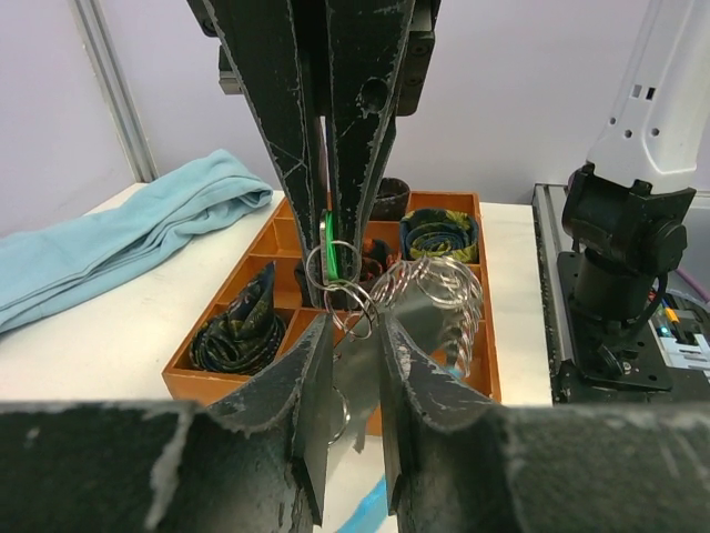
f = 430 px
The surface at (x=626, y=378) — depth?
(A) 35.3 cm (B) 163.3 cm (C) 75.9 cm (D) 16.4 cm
A
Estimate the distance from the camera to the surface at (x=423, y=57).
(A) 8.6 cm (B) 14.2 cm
B
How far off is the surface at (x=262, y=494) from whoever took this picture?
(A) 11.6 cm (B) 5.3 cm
B
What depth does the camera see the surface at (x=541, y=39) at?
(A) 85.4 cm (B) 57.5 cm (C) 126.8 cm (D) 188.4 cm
B
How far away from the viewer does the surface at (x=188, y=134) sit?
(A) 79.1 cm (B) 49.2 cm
A
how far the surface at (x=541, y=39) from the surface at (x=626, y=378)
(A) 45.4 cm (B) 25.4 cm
A
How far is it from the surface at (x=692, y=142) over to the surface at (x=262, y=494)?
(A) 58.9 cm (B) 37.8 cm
B
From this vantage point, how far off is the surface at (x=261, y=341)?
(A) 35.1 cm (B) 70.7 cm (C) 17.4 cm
A
